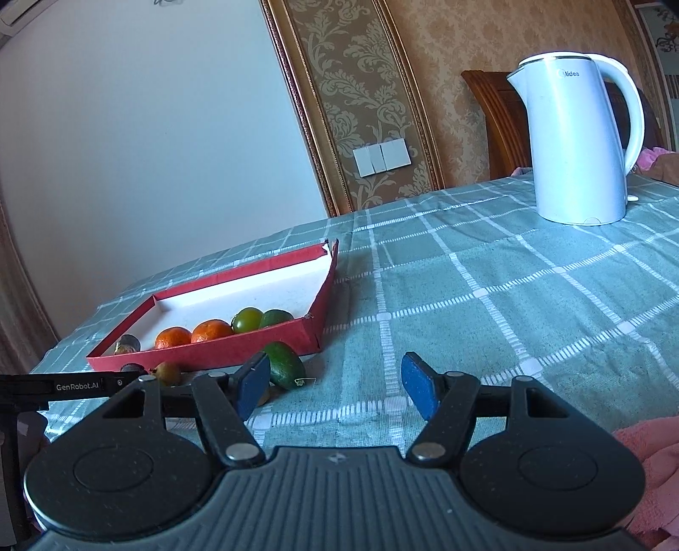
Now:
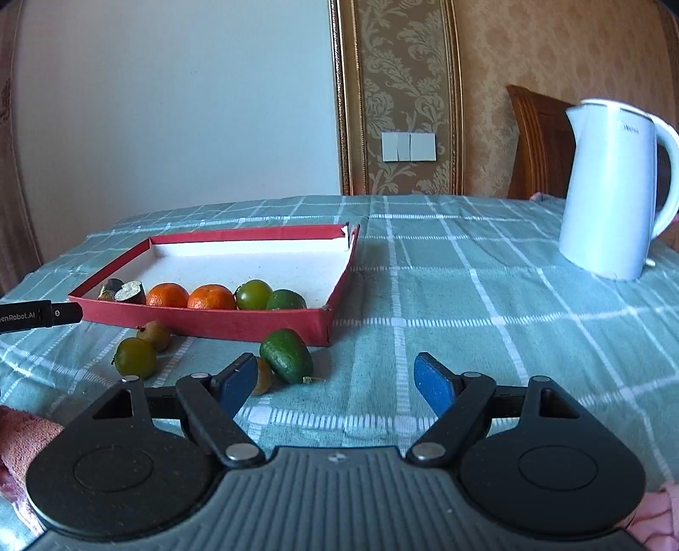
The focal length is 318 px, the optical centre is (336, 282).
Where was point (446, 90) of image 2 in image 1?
[403, 93]
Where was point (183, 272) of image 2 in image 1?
[187, 319]
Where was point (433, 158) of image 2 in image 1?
[408, 162]
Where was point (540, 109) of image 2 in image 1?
[498, 86]
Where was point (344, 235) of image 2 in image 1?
[326, 253]
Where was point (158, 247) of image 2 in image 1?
[162, 302]
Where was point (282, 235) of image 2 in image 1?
[271, 266]
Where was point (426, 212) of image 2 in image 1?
[407, 213]
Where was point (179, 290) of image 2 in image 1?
[182, 332]
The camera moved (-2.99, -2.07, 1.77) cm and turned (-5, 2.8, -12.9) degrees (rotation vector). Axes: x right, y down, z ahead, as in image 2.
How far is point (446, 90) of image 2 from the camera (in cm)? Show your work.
In image 1: (403, 93)
Lens distortion: too large to triangulate
Depth ≈ 81.9 cm
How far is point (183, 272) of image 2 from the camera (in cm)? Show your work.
In image 1: (187, 319)
Lens distortion: too large to triangulate
Depth ≈ 37.9 cm
